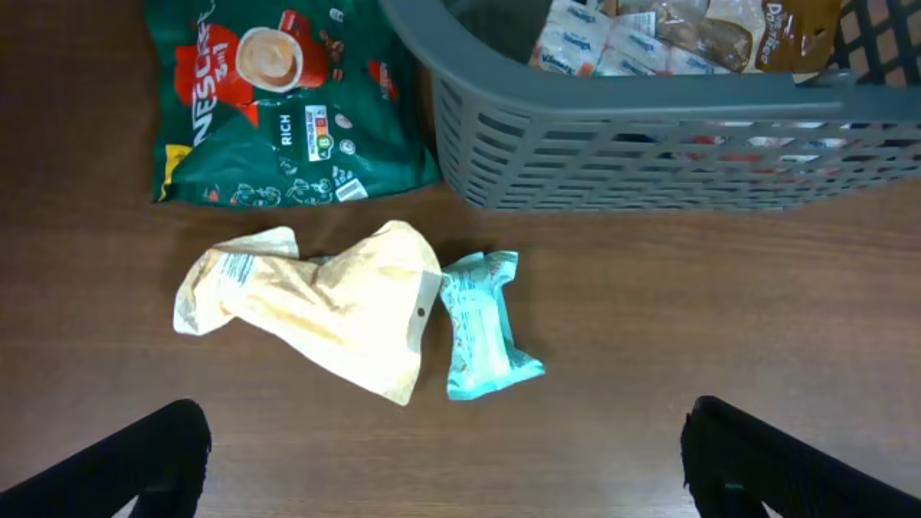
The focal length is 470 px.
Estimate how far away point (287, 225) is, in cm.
42.2
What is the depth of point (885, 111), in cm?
17.6
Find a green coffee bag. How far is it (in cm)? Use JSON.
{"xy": [281, 94], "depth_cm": 36.4}
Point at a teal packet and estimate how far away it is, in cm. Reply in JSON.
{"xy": [482, 324], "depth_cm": 37.7}
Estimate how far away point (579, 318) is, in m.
0.432
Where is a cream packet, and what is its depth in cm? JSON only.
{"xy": [338, 311], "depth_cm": 38.2}
